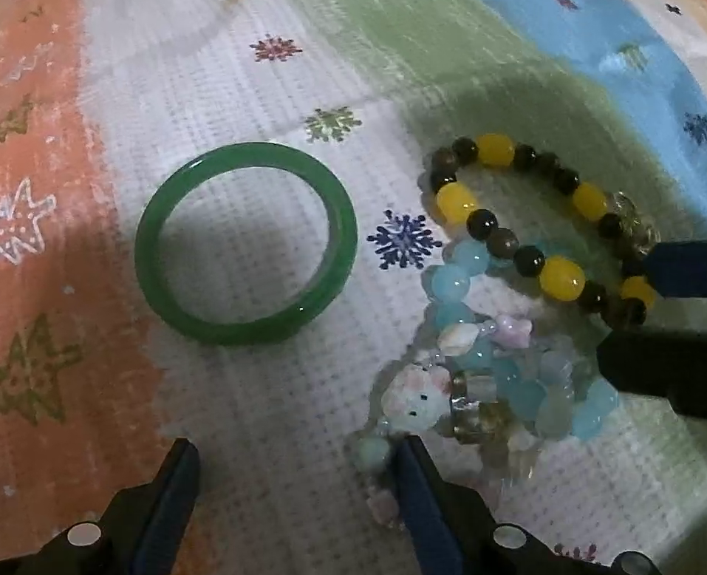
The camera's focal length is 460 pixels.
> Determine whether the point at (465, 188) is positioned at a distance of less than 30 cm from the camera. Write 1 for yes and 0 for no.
1
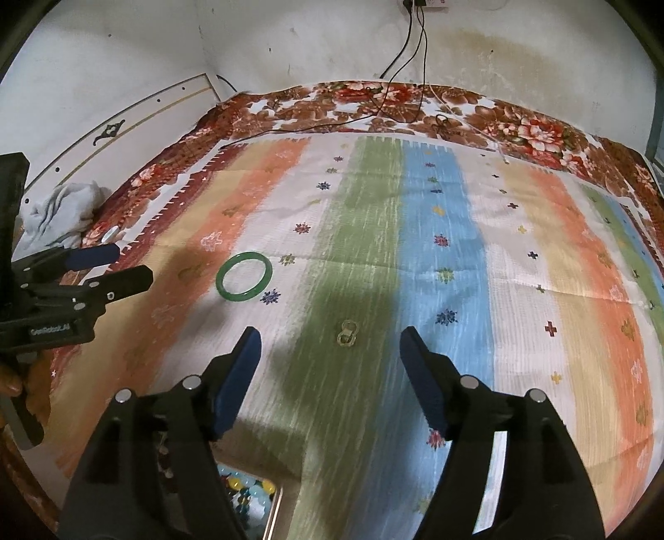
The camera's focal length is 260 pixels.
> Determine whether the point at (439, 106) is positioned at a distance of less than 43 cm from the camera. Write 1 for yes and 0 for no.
0
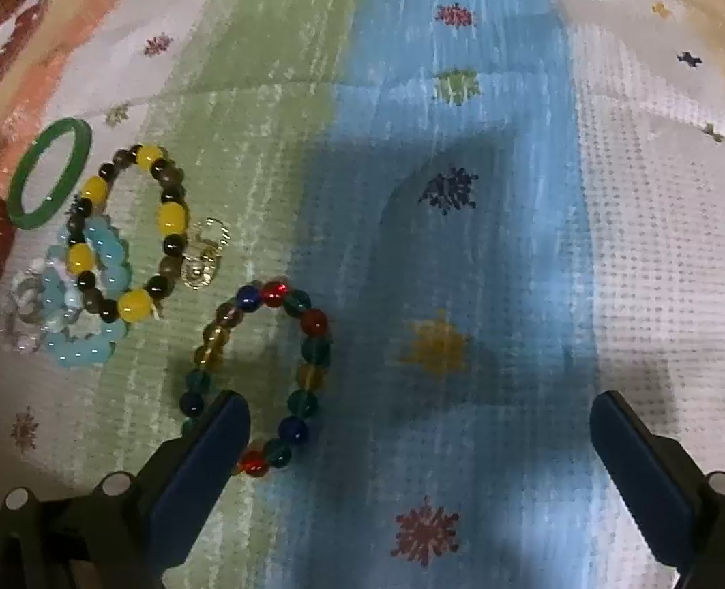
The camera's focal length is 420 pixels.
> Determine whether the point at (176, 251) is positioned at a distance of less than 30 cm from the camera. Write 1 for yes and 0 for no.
1
